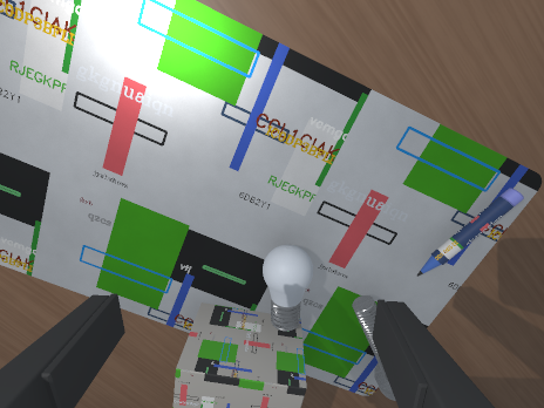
- the marker at (473, 229) z distance from camera (centimetres): 24.3
- pixel (462, 68) distance to camera (centimetres): 21.4
- direct distance the marker at (473, 229)–the bulb at (286, 284) (centimetres): 15.6
